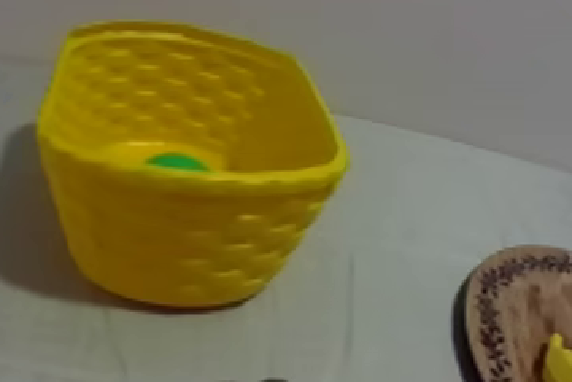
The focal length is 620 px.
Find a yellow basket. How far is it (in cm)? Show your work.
Pixel: (183, 237)
Endpoints: (39, 132), (322, 203)
Size in the image = sqrt((322 - 39)^2 + (203 - 132)^2) = 292 px
True size: about 16.8 cm
Distance = focal length * true size / size in the image = 620 * 16.8 / 292 = 35.7 cm
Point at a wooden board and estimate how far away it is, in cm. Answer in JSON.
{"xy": [542, 292], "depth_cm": 50.7}
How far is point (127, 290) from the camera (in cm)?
38.3
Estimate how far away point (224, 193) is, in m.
0.326
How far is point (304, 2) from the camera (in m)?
0.623
